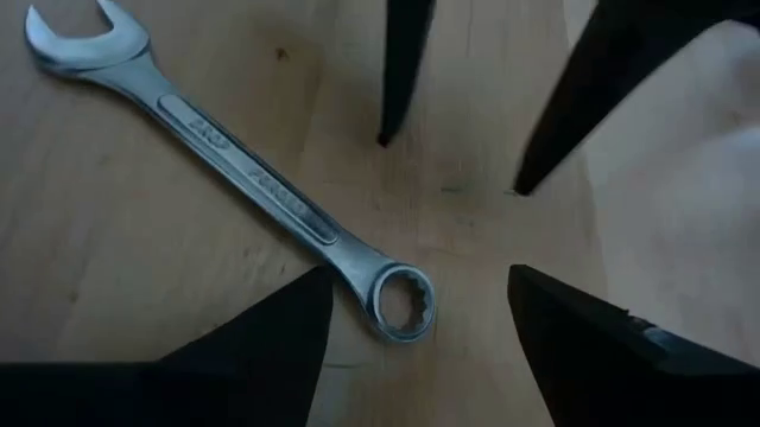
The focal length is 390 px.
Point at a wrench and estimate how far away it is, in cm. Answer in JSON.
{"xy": [238, 178], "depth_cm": 10.7}
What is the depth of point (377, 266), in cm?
11.2
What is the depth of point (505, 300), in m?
0.13
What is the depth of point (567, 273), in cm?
14.9
